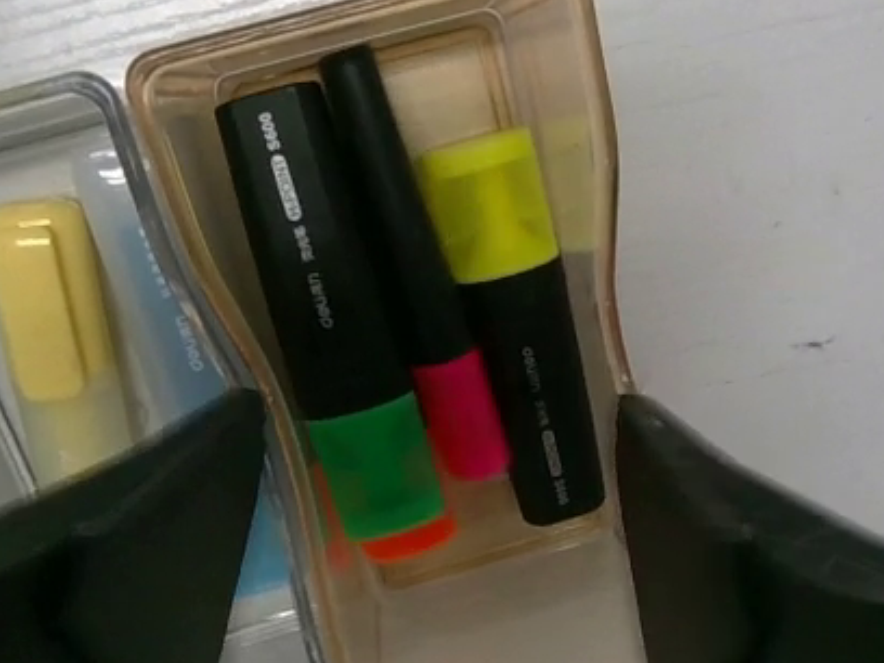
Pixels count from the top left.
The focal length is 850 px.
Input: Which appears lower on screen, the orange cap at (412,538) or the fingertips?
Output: The orange cap at (412,538) is lower in the image.
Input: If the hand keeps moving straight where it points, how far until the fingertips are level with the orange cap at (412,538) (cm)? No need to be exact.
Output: Something like 1 centimetre.
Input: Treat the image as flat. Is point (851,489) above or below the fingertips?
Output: In the image, point (851,489) is below the fingertips.
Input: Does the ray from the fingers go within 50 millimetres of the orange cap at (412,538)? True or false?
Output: false
